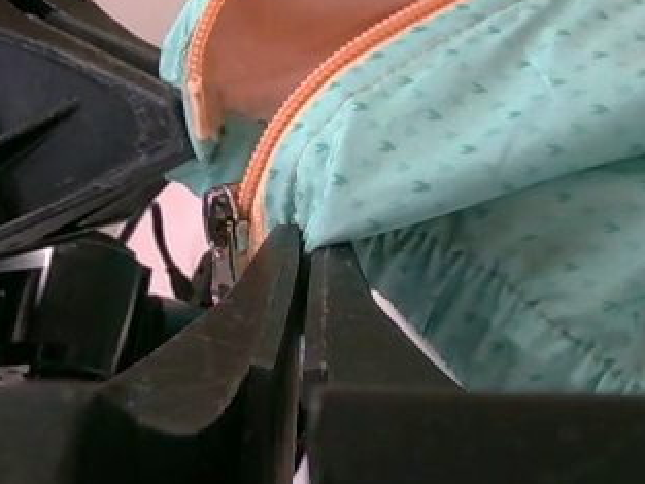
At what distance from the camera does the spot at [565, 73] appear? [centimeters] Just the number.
15.1
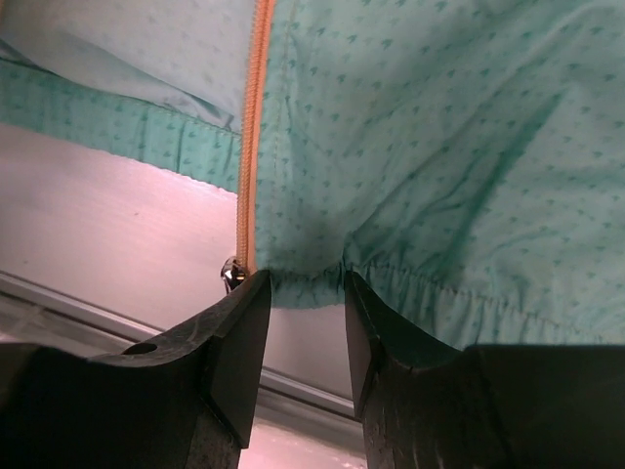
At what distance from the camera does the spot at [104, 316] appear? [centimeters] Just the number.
17.1
